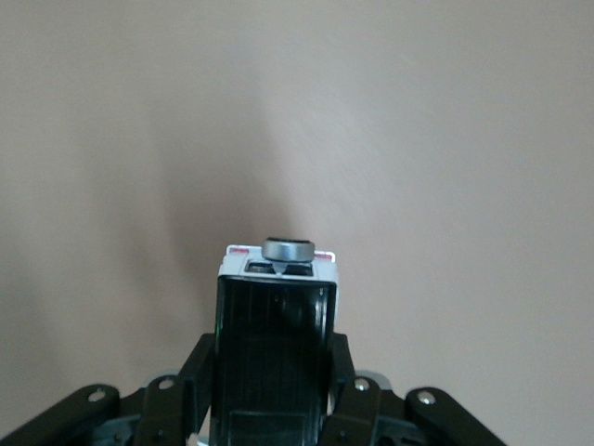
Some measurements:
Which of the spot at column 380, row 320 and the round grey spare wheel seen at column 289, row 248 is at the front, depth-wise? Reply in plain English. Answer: The round grey spare wheel seen at column 289, row 248 is nearer the lens.
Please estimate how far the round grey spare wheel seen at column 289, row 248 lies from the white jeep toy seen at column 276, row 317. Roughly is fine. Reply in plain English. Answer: 0.03 m or so.
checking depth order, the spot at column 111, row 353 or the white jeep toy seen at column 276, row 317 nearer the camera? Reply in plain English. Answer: Should be the white jeep toy seen at column 276, row 317.
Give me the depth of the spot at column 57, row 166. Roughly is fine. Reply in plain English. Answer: I'd estimate 0.24 m.
